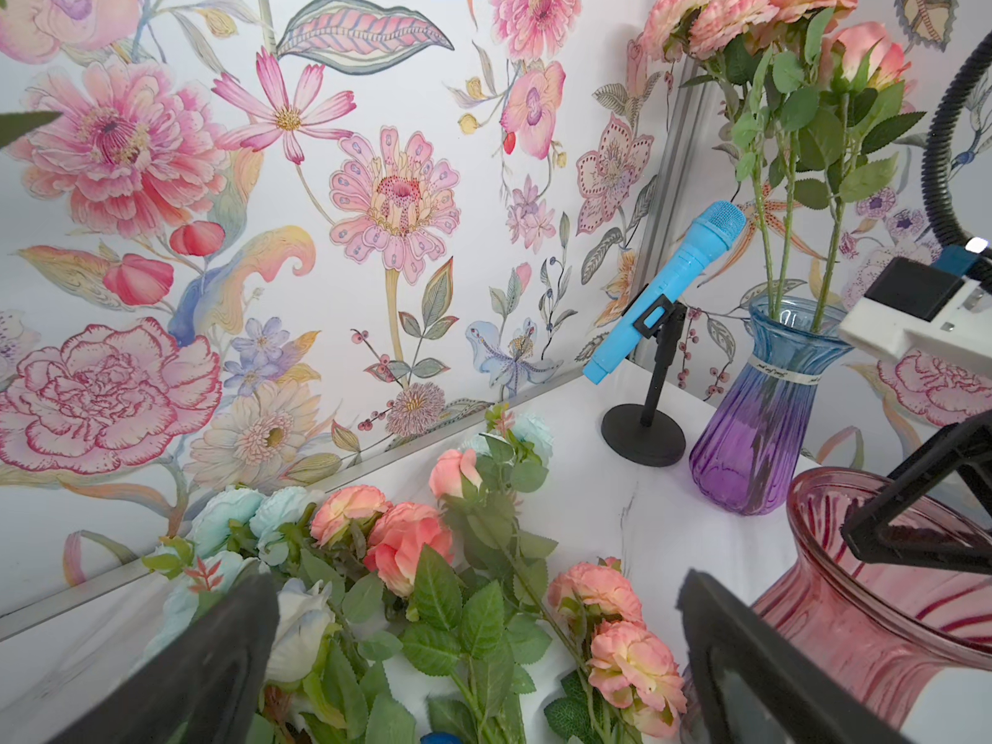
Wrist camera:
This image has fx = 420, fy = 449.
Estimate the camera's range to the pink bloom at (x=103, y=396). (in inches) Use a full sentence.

The distance from the camera to the pink bloom at (x=103, y=396) is 13.7 in.

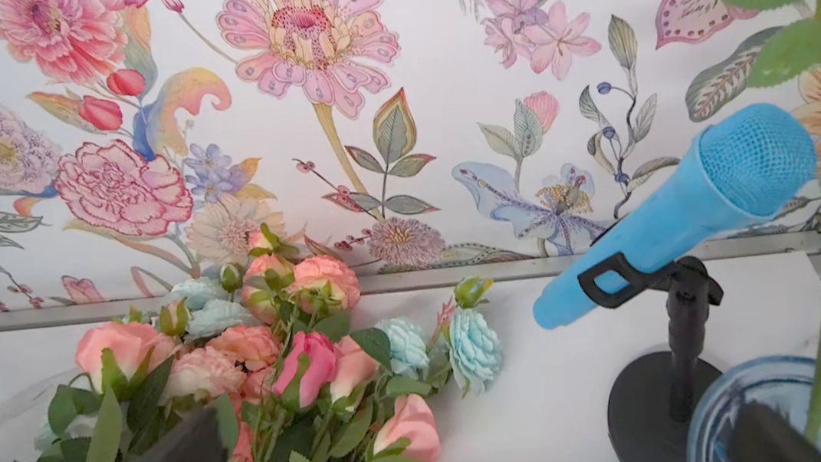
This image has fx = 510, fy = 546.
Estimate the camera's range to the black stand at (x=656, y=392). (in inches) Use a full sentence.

The distance from the camera to the black stand at (x=656, y=392) is 17.0 in.

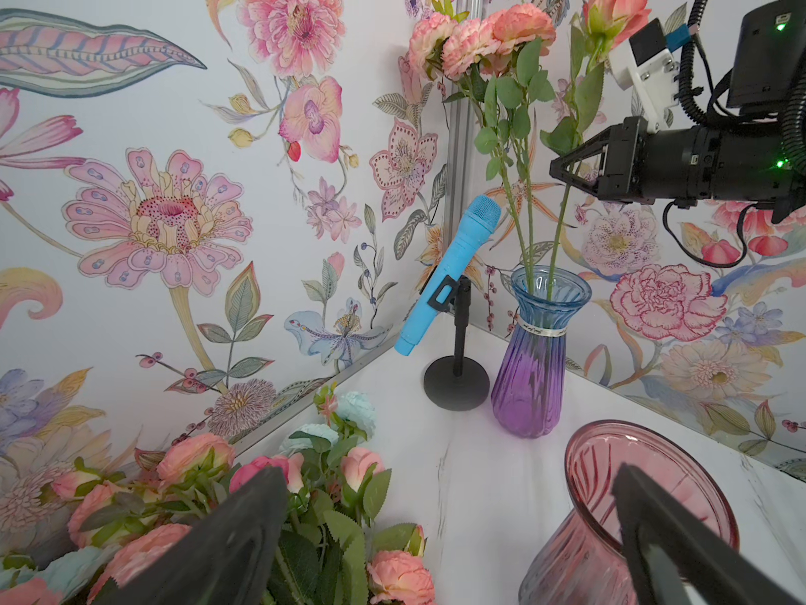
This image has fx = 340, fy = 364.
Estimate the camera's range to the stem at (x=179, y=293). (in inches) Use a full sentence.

The distance from the camera to the stem at (x=179, y=293) is 14.5 in.

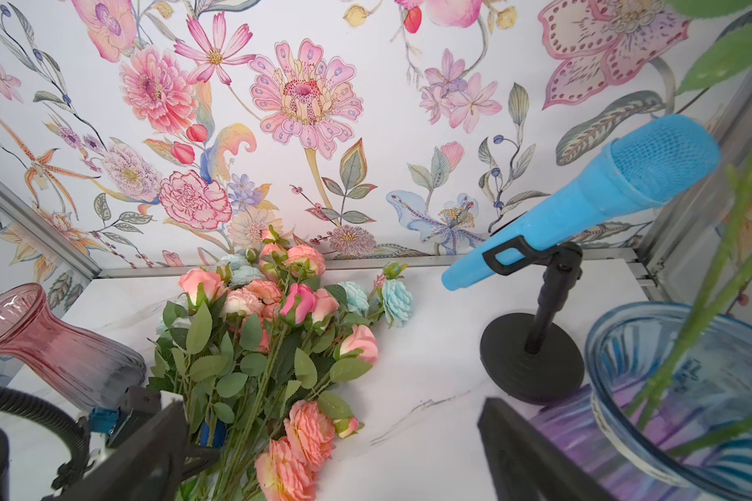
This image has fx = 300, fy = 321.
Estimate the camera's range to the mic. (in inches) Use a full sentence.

The distance from the camera to the mic is 7.0 in.

